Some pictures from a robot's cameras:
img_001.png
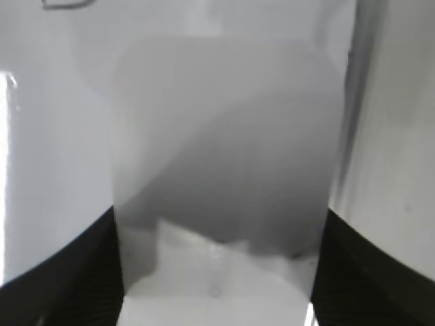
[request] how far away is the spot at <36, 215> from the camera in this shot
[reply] Close to 0.248m.
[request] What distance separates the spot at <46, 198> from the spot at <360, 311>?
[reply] Looks like 0.230m.
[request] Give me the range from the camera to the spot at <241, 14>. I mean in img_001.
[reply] It's about 0.212m away.
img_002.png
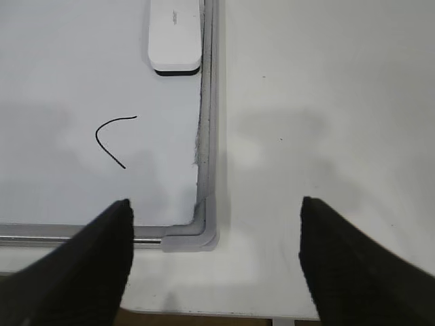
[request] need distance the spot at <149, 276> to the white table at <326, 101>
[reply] Estimated: 0.274m.
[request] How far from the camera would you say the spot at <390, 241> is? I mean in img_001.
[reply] The camera is 0.258m from the spot at <390, 241>.
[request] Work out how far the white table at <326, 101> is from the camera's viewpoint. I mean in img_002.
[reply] About 0.398m.
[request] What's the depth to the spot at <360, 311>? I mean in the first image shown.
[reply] It's 0.078m away.
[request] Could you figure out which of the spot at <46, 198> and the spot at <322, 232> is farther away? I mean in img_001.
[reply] The more distant is the spot at <46, 198>.
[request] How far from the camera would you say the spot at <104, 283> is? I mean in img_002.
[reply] The spot at <104, 283> sits about 0.089m away.
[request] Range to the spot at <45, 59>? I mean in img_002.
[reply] I'd estimate 0.402m.
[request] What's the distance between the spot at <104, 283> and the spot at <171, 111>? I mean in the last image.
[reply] Somewhere around 0.293m.
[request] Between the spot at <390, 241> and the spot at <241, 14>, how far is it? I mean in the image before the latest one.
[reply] Around 0.199m, point to point.
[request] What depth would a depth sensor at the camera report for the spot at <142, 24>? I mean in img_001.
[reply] I'd say 0.215m.
